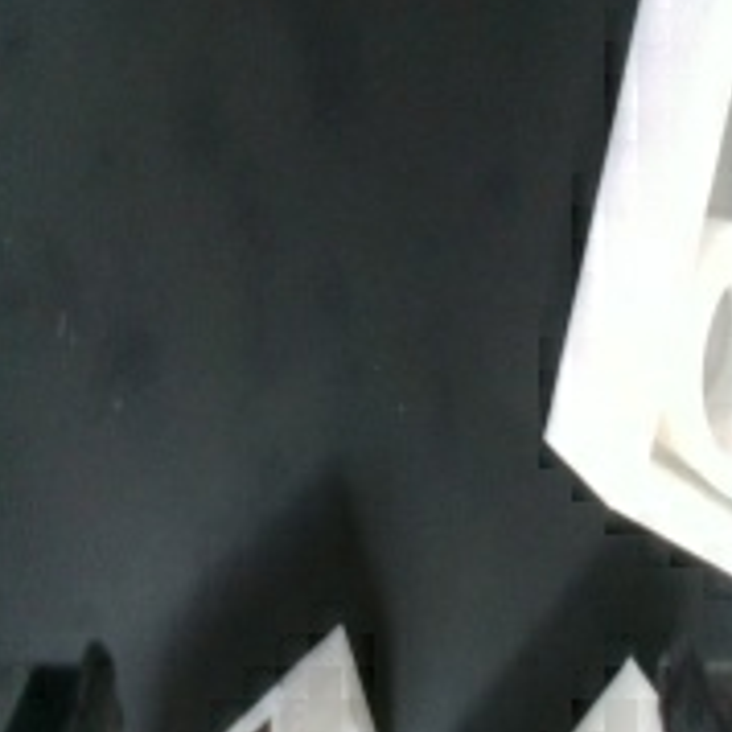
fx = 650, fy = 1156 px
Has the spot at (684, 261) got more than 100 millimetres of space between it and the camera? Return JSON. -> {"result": true}
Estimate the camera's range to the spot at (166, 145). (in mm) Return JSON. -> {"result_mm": 144}
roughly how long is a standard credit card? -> About 8.6 cm, or roughly 3.4 inches.
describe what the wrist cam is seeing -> Mostly a plain dark grey surface with a few faint specks and soft shadows. A bright white angular object with a rounded part on it is cut off at the right edge. Two pale pointed tips and some dark blurry parts show along the bottom.
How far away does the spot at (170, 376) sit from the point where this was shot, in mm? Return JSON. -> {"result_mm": 150}
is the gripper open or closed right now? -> It looks open, with its two tips apart at the bottom edge.
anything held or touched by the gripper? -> No, there's nothing visible between the tips, just the dark surface.
